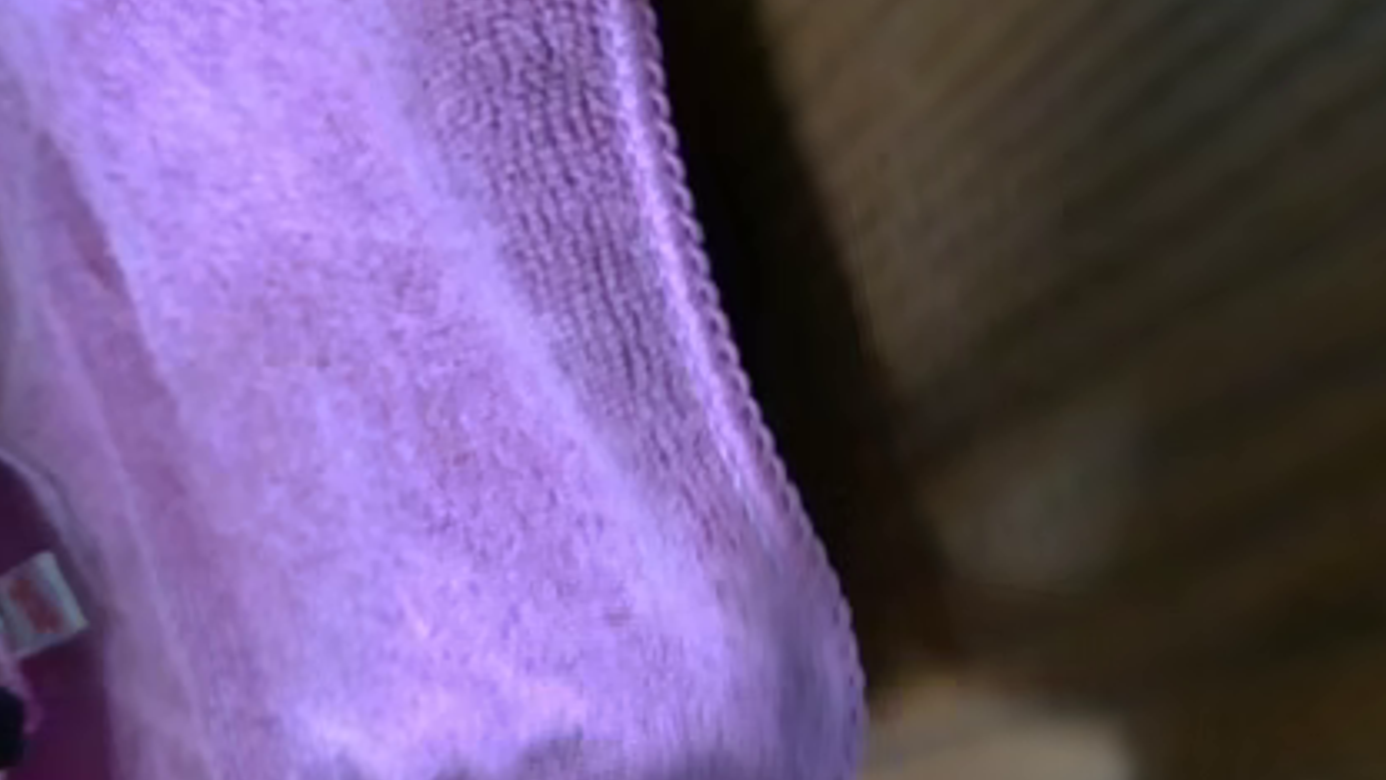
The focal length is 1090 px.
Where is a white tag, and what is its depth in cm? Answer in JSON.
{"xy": [24, 601], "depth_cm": 24.9}
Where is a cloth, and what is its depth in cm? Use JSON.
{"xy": [238, 195], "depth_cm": 16.0}
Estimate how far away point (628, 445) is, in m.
0.121
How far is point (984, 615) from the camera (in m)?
0.105
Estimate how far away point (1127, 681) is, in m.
0.098
